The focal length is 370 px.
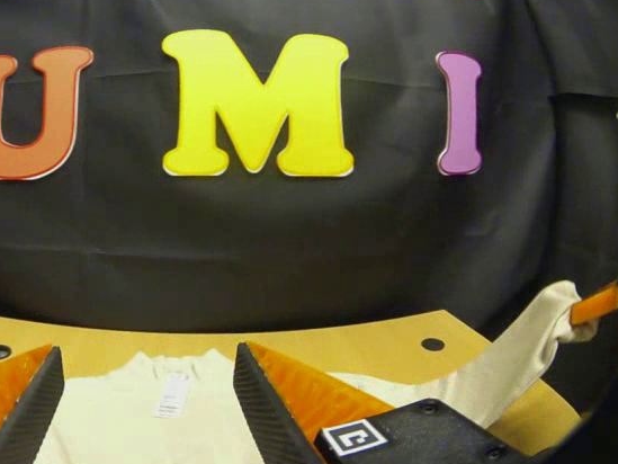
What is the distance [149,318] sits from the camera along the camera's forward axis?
0.597 meters

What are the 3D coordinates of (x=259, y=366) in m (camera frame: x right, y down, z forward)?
(-0.015, 0.058, 0.130)

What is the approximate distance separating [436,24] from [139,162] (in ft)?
2.339

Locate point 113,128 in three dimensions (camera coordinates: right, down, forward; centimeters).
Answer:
(-31.7, -19.8, 51.1)

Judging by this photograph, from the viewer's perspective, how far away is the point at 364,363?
0.574 m

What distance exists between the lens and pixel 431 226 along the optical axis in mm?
727

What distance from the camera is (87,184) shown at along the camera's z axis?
1.693 feet

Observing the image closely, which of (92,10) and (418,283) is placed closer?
(92,10)

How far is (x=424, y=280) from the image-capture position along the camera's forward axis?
0.757 meters

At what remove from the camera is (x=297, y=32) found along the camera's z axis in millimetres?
567

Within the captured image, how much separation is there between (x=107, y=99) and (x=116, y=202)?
0.679 ft

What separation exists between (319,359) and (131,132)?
0.535 metres

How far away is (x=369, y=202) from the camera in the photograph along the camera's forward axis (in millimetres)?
681

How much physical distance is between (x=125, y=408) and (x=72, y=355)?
183 millimetres

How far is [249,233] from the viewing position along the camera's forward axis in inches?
24.10

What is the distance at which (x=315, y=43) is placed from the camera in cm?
57.7

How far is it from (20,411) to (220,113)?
564mm

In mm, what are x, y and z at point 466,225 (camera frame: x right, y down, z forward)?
(353, -6, 738)

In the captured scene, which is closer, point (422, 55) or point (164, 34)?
point (164, 34)

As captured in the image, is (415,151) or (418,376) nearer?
(418,376)

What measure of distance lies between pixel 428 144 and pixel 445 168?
6.4 centimetres
